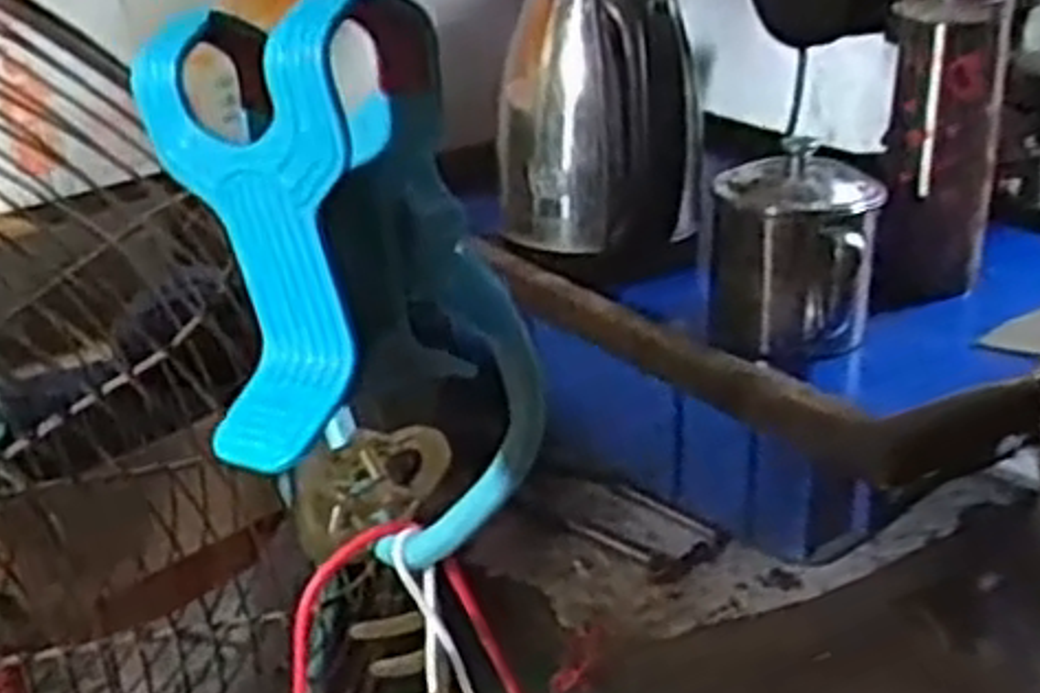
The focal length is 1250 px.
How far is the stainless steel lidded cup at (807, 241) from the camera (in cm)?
76.7
